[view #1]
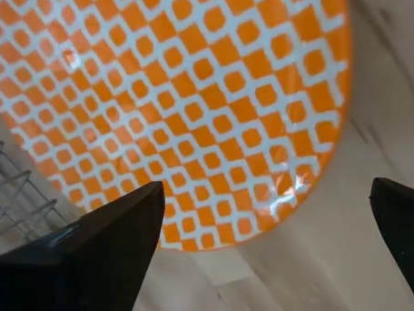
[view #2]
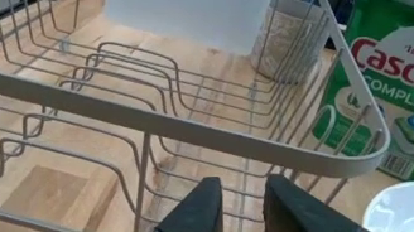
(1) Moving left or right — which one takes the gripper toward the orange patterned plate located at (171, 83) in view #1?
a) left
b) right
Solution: a
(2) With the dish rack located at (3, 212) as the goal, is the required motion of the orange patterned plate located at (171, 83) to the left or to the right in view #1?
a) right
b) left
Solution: b
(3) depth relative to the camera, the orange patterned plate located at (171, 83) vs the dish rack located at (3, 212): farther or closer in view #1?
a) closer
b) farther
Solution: a
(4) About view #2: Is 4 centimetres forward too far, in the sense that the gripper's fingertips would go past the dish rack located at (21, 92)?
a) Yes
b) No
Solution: b
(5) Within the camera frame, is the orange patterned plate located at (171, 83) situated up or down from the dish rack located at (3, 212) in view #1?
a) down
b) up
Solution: b
